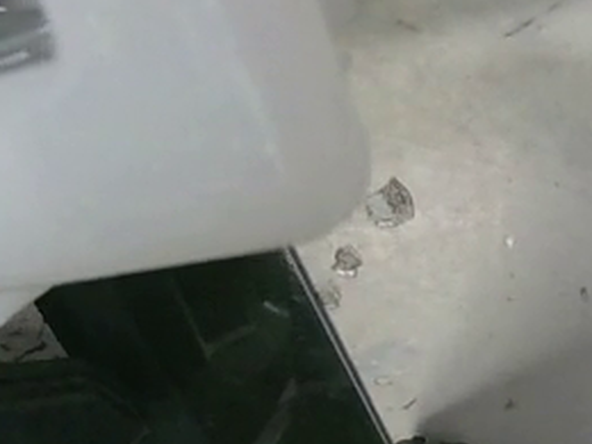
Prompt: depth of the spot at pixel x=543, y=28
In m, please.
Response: 0.111 metres.

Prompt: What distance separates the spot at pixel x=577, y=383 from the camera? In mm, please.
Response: 129 millimetres.

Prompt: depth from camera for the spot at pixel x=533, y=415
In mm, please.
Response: 135 millimetres.

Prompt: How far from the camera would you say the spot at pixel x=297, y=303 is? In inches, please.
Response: 5.7 inches.

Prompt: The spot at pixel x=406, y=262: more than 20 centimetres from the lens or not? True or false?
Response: False.

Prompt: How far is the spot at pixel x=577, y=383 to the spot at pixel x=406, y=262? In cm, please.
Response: 3.2 centimetres.

